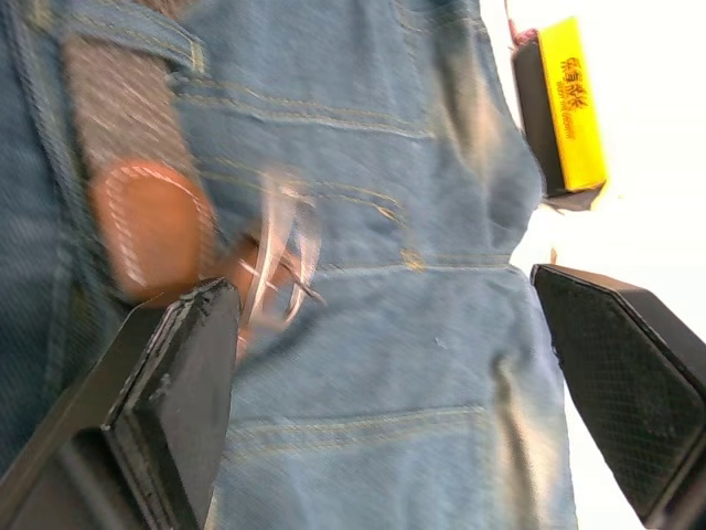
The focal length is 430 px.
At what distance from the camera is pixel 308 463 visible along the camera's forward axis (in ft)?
0.535

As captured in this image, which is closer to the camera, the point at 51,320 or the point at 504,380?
the point at 51,320

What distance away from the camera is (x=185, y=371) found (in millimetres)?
65

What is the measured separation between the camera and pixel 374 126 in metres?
0.240

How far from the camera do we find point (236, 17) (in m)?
0.171

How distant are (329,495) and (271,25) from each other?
0.647ft

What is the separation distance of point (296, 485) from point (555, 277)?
0.391 feet

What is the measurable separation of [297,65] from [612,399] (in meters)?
0.182

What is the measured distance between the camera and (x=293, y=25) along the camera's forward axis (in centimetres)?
20.3

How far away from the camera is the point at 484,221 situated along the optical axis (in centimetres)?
31.6

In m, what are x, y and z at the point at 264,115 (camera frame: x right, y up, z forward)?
(-0.036, 0.059, 0.174)

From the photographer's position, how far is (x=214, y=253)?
0.387ft

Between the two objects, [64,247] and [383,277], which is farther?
[383,277]

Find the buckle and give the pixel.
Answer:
(280,258)

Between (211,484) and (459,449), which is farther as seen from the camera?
(459,449)

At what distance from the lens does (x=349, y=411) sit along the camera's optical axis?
7.34 inches

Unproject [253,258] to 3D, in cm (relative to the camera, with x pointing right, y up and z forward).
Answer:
(-2.7, 0.1, 11.7)

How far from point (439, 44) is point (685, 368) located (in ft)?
1.013
